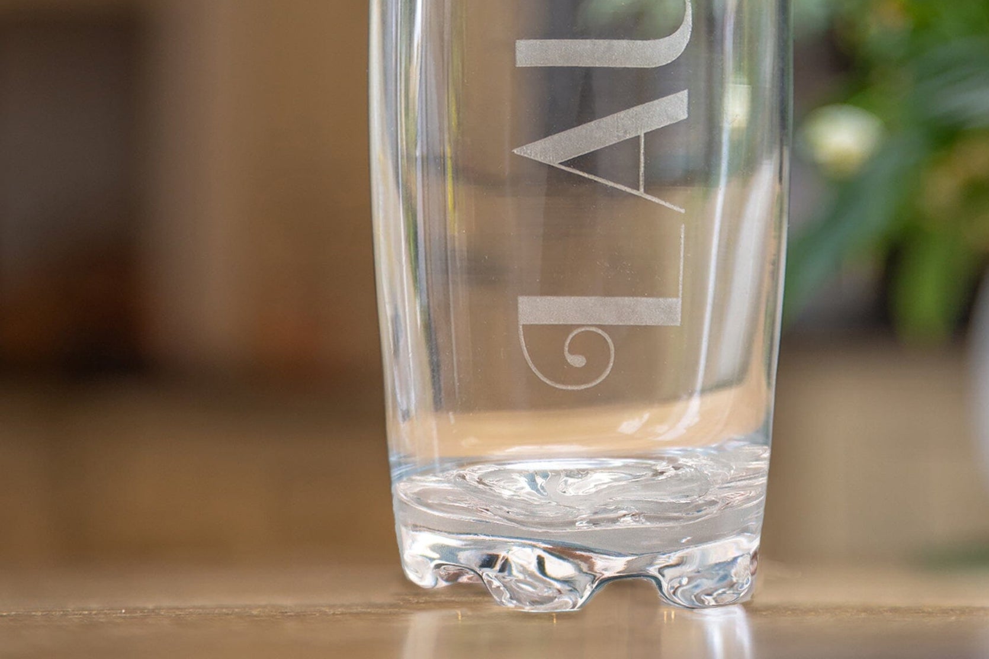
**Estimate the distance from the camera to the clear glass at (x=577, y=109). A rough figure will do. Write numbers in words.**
Thirty-four centimetres.

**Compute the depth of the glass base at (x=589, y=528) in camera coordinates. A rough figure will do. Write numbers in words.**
Thirty-three centimetres.

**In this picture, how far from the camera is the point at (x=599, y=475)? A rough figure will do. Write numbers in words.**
Thirty-four centimetres.

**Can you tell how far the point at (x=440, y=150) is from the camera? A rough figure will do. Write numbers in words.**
Thirty-four centimetres.

